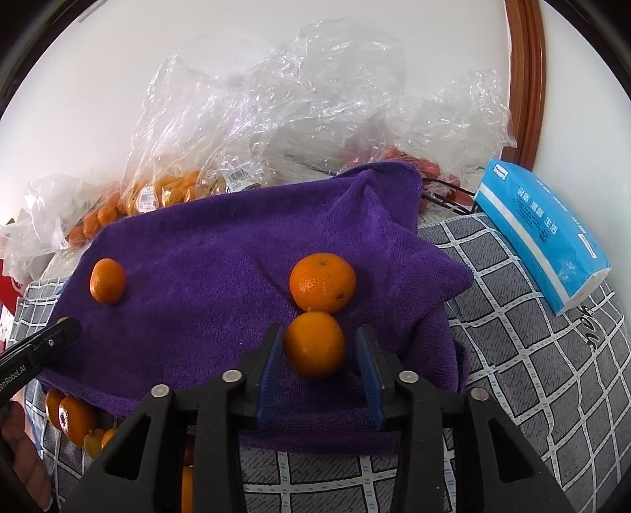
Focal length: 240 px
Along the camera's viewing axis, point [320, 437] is eight centimetres out.
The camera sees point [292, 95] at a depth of nineteen centimetres.
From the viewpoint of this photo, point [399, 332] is twelve centimetres away.
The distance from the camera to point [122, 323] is fifteen centimetres.
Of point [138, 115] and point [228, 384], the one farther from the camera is point [138, 115].
